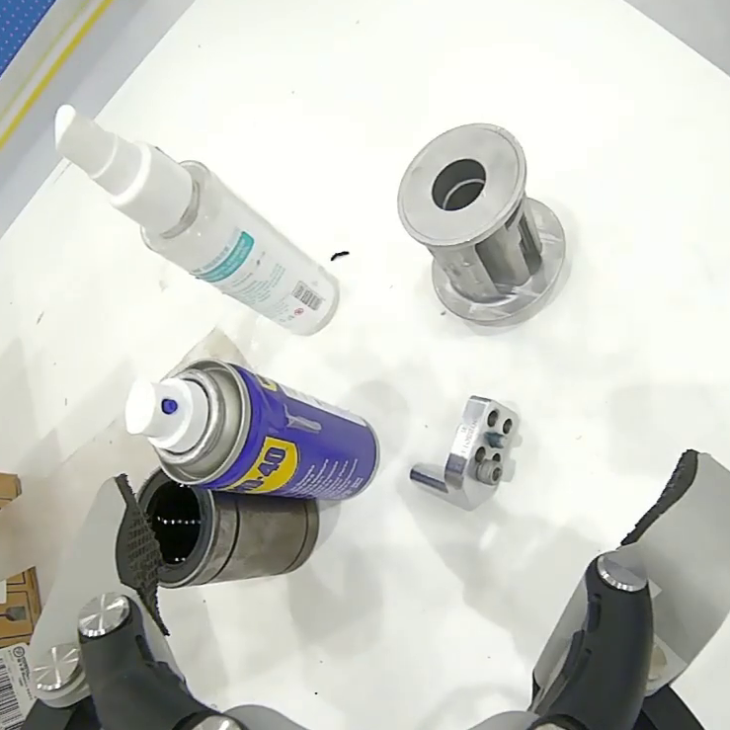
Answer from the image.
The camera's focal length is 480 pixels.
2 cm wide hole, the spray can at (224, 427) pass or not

no

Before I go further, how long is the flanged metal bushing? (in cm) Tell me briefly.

I'd say 7.4 cm.

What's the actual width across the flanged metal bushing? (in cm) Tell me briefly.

It's about 4.2 cm across.

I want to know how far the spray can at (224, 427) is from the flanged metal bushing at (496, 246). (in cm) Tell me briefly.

They're about 10.9 cm apart.

